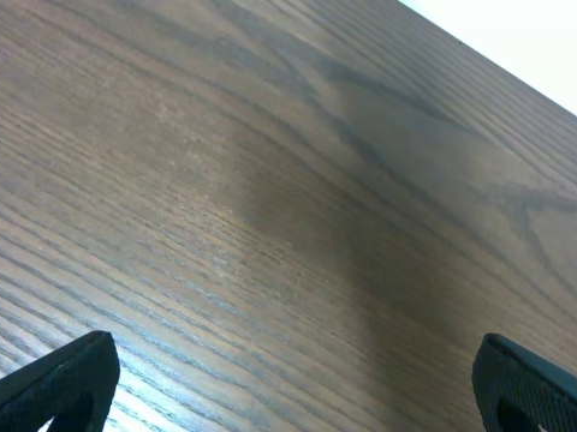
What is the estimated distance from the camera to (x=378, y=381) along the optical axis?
0.804 feet

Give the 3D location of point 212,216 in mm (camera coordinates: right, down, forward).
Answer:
(-48, 0, 245)

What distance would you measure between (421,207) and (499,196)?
64mm

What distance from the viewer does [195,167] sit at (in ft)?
0.815

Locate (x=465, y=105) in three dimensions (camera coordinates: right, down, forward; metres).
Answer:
(0.134, -0.084, 0.292)

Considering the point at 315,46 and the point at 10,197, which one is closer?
the point at 10,197

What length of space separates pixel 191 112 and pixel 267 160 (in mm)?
58

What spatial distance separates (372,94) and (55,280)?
23.7cm

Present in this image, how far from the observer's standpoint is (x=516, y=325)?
0.880 feet

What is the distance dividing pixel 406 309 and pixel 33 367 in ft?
0.738

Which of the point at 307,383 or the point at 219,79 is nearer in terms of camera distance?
the point at 307,383

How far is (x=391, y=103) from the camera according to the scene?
0.923 feet

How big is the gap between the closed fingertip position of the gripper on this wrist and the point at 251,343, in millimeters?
149

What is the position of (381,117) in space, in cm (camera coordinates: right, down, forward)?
(6.7, -7.1, 27.8)

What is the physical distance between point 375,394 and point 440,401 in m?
0.045

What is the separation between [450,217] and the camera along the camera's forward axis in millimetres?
273

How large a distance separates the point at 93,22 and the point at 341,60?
0.169 metres

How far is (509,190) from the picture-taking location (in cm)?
28.6

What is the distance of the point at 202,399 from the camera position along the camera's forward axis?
0.741ft

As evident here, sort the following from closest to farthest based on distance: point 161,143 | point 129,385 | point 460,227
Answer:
point 129,385
point 161,143
point 460,227

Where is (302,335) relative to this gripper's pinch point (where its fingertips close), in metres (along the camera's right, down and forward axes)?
(0.008, 0.040, 0.147)

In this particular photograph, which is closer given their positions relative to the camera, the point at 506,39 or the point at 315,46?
the point at 315,46

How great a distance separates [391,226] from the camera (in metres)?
0.265

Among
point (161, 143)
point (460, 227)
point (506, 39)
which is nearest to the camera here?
point (161, 143)

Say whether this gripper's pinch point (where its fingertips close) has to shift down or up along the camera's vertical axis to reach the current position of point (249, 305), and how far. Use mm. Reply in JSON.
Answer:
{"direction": "down", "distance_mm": 21}

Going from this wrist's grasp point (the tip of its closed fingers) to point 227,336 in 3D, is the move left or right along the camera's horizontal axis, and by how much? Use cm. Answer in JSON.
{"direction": "left", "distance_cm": 3.7}

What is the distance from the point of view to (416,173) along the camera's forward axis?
0.275 metres
